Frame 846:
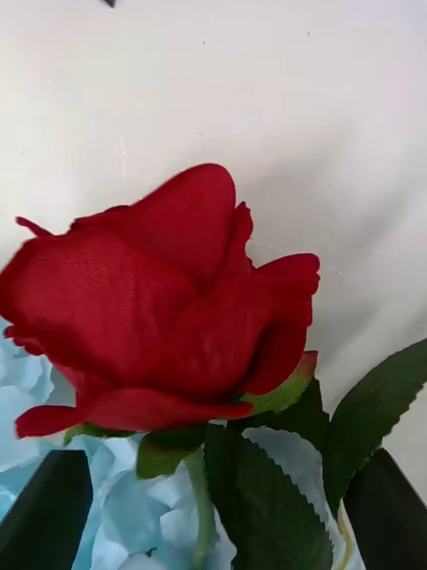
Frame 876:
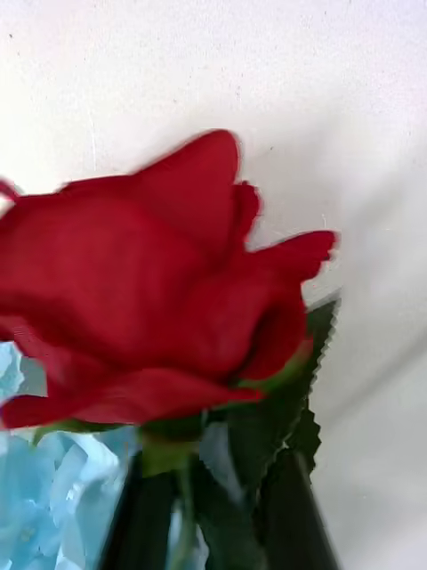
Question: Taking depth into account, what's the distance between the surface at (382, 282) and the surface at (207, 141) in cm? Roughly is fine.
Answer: ~7cm

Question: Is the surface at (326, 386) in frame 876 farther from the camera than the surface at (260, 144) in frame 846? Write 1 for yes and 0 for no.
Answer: 1

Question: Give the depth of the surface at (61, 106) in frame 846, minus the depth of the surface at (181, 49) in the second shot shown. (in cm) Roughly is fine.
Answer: 2cm

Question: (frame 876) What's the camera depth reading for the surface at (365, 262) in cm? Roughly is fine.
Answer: ~12cm

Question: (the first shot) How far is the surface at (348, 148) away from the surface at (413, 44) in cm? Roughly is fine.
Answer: ~3cm

